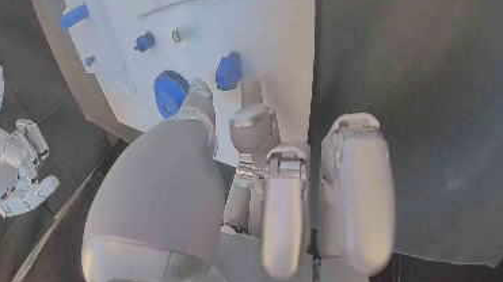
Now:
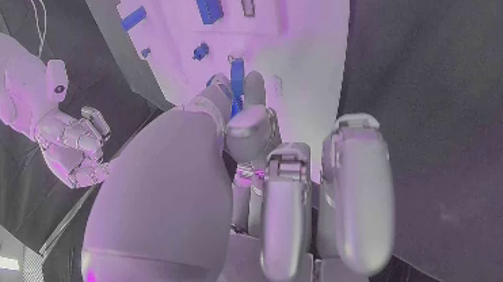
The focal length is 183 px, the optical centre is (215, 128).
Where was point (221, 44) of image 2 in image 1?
[165, 23]
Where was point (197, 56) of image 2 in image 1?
[139, 46]
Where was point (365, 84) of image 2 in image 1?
[343, 32]
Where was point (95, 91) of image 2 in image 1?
[50, 123]
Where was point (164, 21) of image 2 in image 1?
[107, 17]
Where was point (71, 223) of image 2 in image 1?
[29, 272]
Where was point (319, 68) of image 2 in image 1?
[283, 21]
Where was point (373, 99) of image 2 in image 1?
[355, 50]
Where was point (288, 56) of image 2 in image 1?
[243, 16]
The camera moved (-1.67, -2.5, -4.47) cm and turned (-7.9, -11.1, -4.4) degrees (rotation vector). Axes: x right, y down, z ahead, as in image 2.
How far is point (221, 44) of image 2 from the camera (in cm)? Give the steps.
Match in image 1: (165, 23)
Lens distortion: too large to triangulate
Depth ~ 19.7 cm
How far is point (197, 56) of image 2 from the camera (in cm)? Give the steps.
Match in image 1: (139, 46)
Lens distortion: too large to triangulate
Depth ~ 21.5 cm
